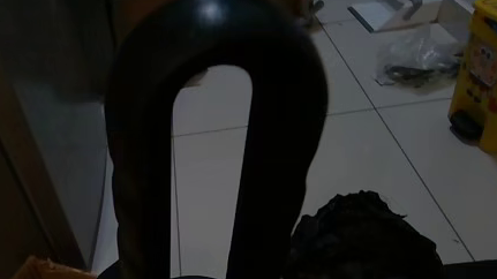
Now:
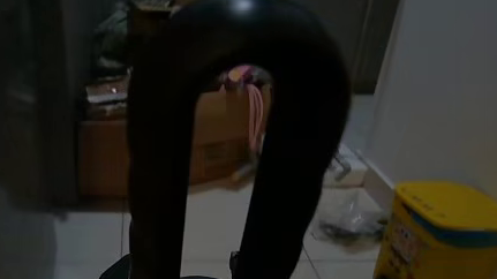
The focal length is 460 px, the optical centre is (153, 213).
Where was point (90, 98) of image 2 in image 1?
out of view
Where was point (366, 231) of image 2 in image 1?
[440, 66]
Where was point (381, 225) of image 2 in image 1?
[457, 58]
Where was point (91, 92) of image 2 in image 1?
out of view
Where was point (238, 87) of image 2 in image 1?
out of view
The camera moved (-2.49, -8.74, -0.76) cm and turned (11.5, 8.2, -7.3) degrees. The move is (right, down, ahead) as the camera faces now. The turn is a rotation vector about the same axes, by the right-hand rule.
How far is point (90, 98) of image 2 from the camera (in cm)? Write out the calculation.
In image 1: out of view, so can't triangulate
Estimated depth ≈ 127.2 cm
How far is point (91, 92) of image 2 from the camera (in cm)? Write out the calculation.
In image 1: out of view, so can't triangulate
Estimated depth ≈ 127.9 cm
